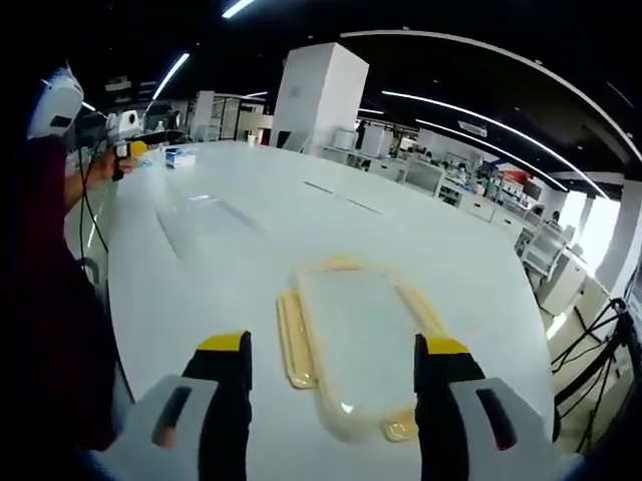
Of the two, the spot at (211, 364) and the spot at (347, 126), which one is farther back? spot at (347, 126)
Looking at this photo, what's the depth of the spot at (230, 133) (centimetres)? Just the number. 523.7
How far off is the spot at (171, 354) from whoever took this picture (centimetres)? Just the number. 12.2
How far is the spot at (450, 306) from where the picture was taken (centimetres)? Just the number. 26.1
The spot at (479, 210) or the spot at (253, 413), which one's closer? spot at (253, 413)
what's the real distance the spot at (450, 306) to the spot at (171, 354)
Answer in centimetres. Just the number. 33.6
